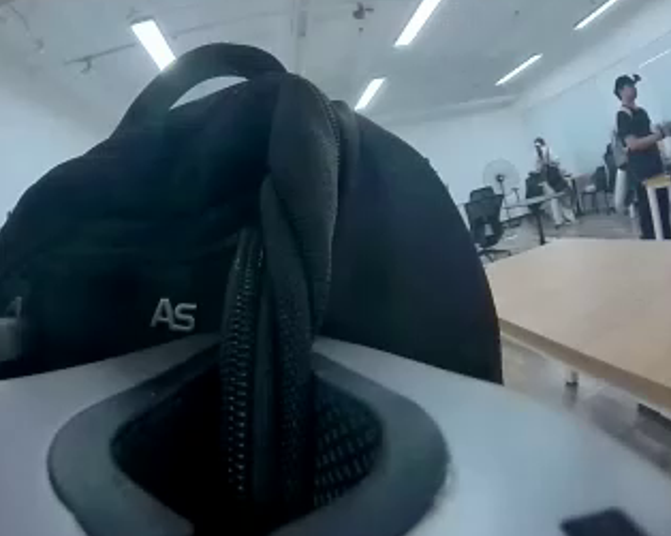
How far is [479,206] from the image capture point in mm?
4014

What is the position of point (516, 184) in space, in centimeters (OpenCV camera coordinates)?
(378.1, -151.7, 641.3)

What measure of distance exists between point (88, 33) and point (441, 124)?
6.436 meters

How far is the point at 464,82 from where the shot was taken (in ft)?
19.946

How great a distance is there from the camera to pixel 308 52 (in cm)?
408.9

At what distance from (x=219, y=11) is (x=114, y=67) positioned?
145.8 centimetres

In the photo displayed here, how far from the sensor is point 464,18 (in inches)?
161.32

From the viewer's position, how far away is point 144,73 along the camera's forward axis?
3.043 metres

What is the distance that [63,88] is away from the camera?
2.450 m

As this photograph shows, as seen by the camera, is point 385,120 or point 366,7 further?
point 385,120

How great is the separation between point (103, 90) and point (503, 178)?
725.2 cm

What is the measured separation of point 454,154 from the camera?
6.438m

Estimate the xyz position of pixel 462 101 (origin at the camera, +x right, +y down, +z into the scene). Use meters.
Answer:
(2.831, -3.313, 6.219)

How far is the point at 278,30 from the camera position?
10.486 feet

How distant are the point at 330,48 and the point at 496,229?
3.483m

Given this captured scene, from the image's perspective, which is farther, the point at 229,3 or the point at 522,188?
the point at 522,188

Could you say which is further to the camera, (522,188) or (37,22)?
(522,188)

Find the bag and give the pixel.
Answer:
(276, 270)
